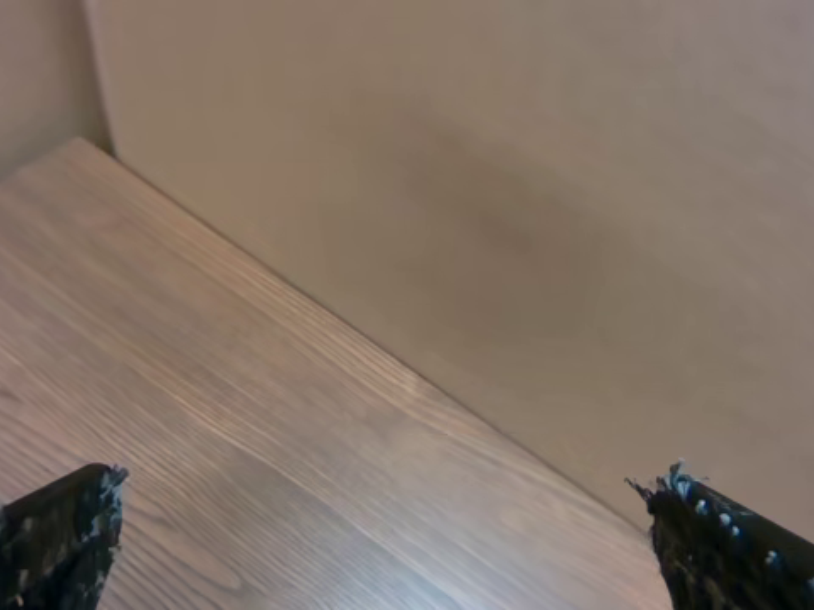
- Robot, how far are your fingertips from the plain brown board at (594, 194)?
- That's about 0.298 meters.
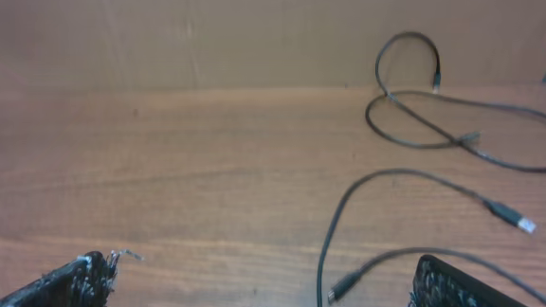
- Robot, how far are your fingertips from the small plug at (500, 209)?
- That's about 0.341 meters.
